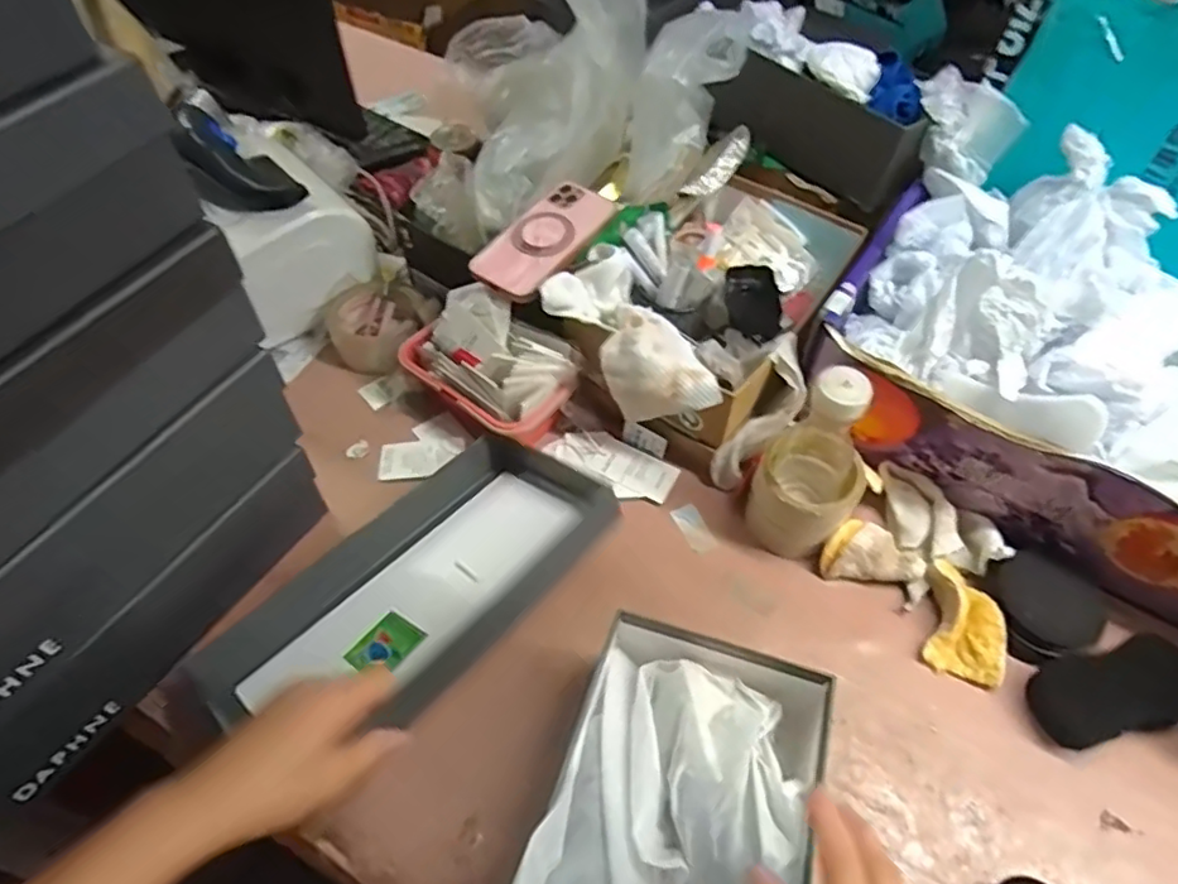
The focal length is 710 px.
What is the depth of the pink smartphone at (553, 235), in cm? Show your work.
Edge pixels: (490, 287), (596, 192)
Actual span across the view ≈ 13.7 cm
Span in the image = √((596 − 490)² + (287 − 192)²) = 142 px
Distance from the camera = focal length × actual span / span in the image = 710 × 13.7 / 142 = 68.5 cm
